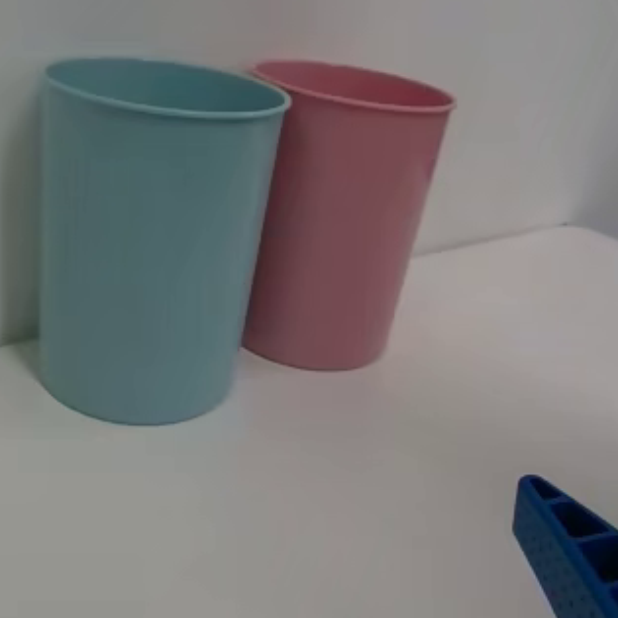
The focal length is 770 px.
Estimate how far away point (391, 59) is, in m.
0.737
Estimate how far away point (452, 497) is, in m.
0.508
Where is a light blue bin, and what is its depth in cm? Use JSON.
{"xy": [150, 208], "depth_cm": 46.1}
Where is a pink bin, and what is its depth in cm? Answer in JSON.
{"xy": [354, 173], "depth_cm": 55.8}
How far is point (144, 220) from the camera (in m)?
0.464
